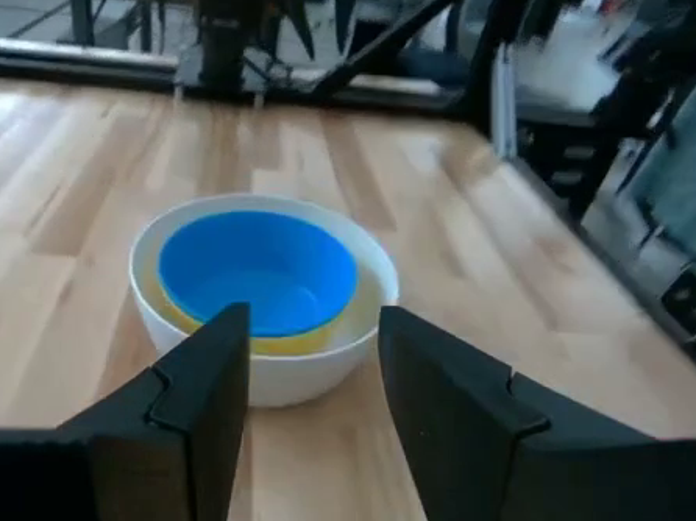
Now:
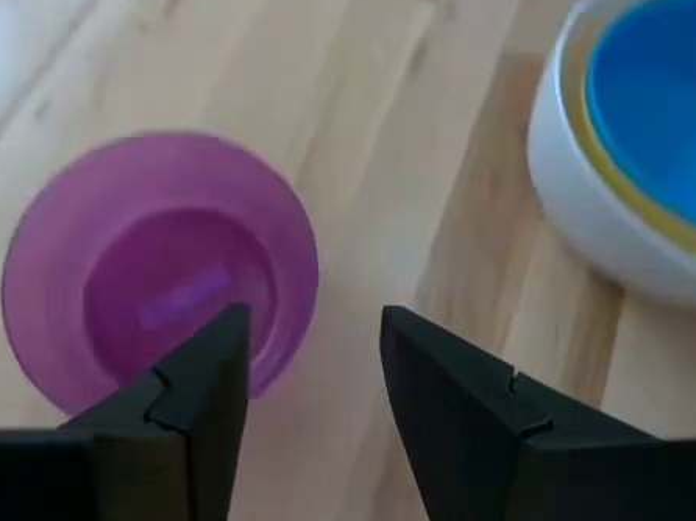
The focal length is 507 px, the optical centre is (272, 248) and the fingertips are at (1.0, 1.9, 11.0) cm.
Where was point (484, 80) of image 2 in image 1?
[119, 300]
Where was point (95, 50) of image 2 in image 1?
out of view
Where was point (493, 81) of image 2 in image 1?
[126, 299]
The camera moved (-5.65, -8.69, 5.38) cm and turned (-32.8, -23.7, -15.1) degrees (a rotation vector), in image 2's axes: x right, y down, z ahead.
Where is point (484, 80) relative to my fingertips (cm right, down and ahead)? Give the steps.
Match in image 1: (119, 300)
Lens distortion: small
With the camera's turn undone = (119, 300) rotated by (32.8, 23.7, 15.1) degrees = (365, -25)
Disparity in x = 365 - 484 = -119 px
Pixels from centre = 365 - 272 = 93 px
Depth = (focal length * move right - pixels from centre * move ahead) / disparity = (507 * (-5.65) - 93 * 5.38) / (-119) = (-2864.55 - 500.34) / (-119) = -3364.89 / (-119) = 28.3 cm
Right of the camera = (x - centre x) * depth / focal length = (484 - 272) * 28.3 / 507 = 11.8 cm
Down from the camera = (y - centre y) * depth / focal length = (80 - 248) * 28.3 / 507 = -9.4 cm
Offset = (right, down, depth) - fingertips = (11.8, -9.4, 28.3) - (1.0, 1.9, 11.0) = (10.8, -11.3, 17.3) cm
Between the fingers? no
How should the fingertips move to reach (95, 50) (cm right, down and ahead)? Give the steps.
Match in image 1: out of view, so can't triangulate
Depth ≈ 29.3 cm
Right of the camera = (x - centre x) * depth / focal length = (95 - 272) * 29.3 / 507 = -10.2 cm
Down from the camera = (y - centre y) * depth / focal length = (50 - 248) * 29.3 / 507 = -11.4 cm
Offset = (right, down, depth) - fingertips = (-10.2, -11.4, 29.3) - (1.0, 1.9, 11.0) = (-11.2, -13.3, 18.3) cm
Between the fingers? no
